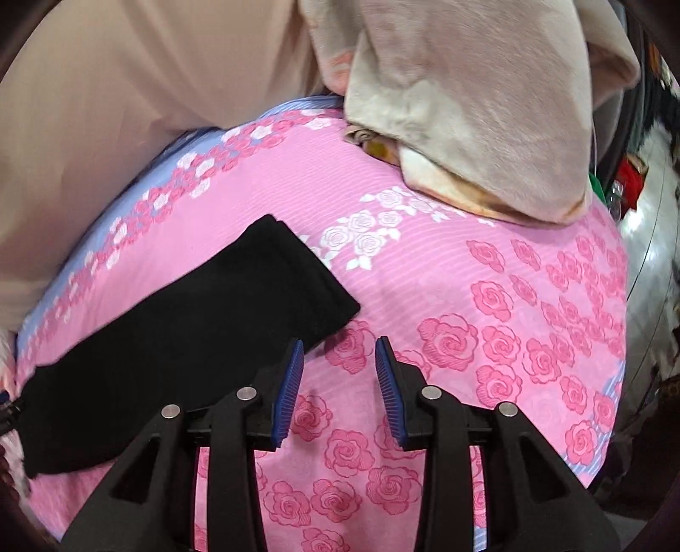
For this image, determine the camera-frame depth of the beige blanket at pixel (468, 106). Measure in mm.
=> That's 186 millimetres.
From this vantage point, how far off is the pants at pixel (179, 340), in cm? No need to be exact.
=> I'd say 20 centimetres.
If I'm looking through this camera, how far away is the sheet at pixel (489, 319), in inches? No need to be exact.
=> I'd estimate 7 inches.
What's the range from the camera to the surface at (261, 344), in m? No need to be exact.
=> 0.19 metres.
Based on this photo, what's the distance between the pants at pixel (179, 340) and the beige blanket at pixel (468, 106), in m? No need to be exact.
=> About 0.34 metres, straight-line.
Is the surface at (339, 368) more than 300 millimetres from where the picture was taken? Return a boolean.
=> false
